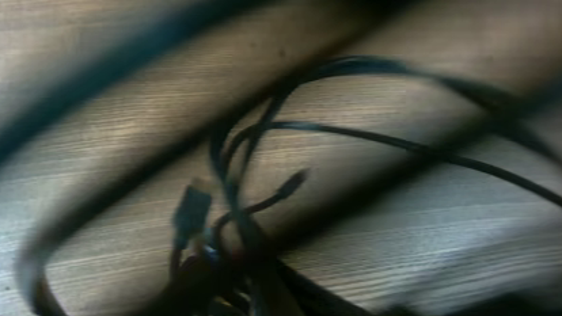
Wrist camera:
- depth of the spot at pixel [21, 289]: 12.2 inches
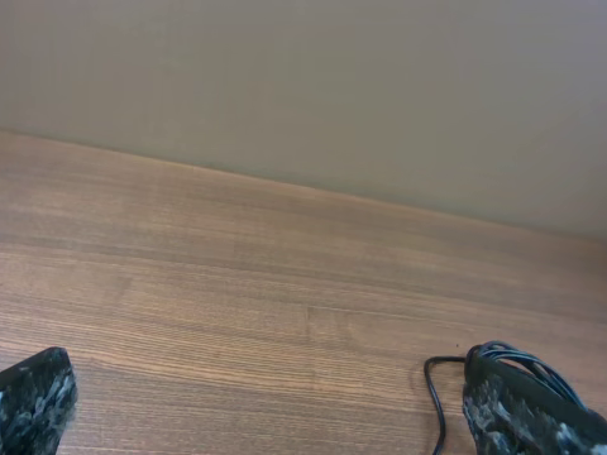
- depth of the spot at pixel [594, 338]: 18.4 inches
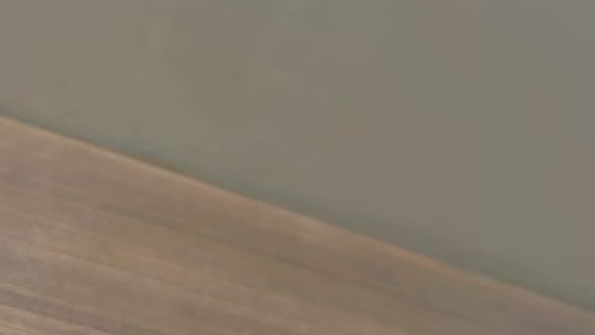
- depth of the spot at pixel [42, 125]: 24.1 inches
